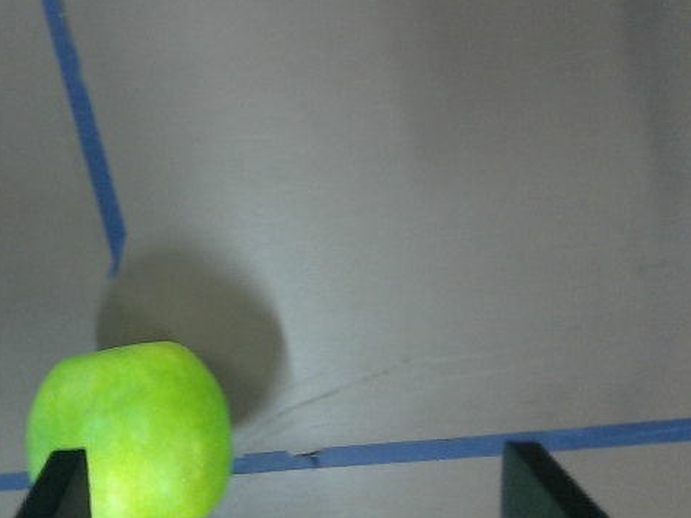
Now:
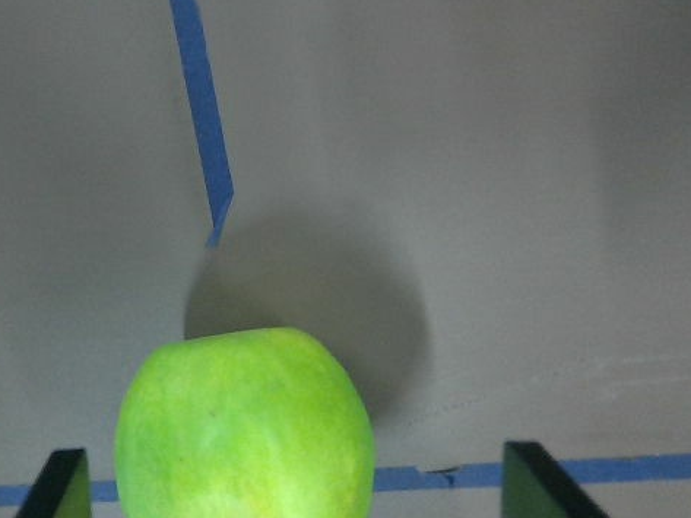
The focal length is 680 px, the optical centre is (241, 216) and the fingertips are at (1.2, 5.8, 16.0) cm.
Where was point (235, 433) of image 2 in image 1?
[104, 425]
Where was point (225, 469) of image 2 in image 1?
[96, 452]
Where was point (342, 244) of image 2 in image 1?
[214, 272]
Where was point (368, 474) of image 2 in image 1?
[223, 456]
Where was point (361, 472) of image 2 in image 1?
[211, 453]
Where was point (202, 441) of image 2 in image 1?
[80, 432]
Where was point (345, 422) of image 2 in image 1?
[196, 415]
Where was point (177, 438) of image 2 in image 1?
[63, 431]
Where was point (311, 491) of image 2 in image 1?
[162, 467]
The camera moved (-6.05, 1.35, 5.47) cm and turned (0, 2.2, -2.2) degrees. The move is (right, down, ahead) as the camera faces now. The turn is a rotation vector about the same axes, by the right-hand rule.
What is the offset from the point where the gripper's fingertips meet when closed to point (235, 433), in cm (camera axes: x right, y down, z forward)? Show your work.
Same point in image 1: (104, 425)
Lens distortion: small
With the camera's turn undone = (104, 425) rotated by (0, -2.2, 2.2) degrees = (69, 421)
Parallax in x = 69 - 235 = -166 px
Pixels from centre = 69 - 241 = -172 px
Depth = (focal length * move right - pixels from centre * move ahead) / parallax = (680 * (-6.05) - (-172) * 5.47) / (-166) = (-4114 - (-940.84)) / (-166) = -3173.16 / (-166) = 19.1 cm
Right of the camera = (x - centre x) * depth / focal length = (235 - 241) * 19.1 / 680 = -0.2 cm
Down from the camera = (y - centre y) * depth / focal length = (433 - 216) * 19.1 / 680 = 6.1 cm
From the fingertips = (right, down, depth) - fingertips = (-0.2, 6.1, 19.1) - (1.2, 5.8, 16.0) = (-1.4, 0.3, 3.1) cm
Between the fingers? no
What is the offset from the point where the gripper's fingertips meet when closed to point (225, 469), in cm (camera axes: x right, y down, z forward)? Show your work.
Same point in image 1: (96, 452)
Lens distortion: small
With the camera's turn undone = (96, 452) rotated by (0, -2.2, 2.2) degrees = (59, 448)
Parallax in x = 59 - 225 = -166 px
Pixels from centre = 59 - 241 = -182 px
Depth = (focal length * move right - pixels from centre * move ahead) / parallax = (680 * (-6.05) - (-182) * 5.47) / (-166) = (-4114 - (-995.54)) / (-166) = -3118.46 / (-166) = 18.8 cm
Right of the camera = (x - centre x) * depth / focal length = (225 - 241) * 18.8 / 680 = -0.4 cm
Down from the camera = (y - centre y) * depth / focal length = (469 - 216) * 18.8 / 680 = 7.0 cm
From the fingertips = (right, down, depth) - fingertips = (-0.4, 7.0, 18.8) - (1.2, 5.8, 16.0) = (-1.6, 1.2, 2.8) cm
Between the fingers? no
